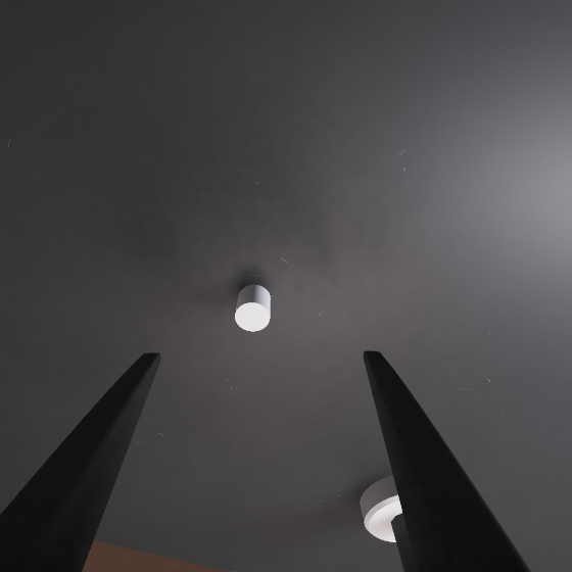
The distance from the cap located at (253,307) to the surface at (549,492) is 368 mm.
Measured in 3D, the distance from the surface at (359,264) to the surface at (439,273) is 50 mm.
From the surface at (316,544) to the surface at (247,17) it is 460 mm.
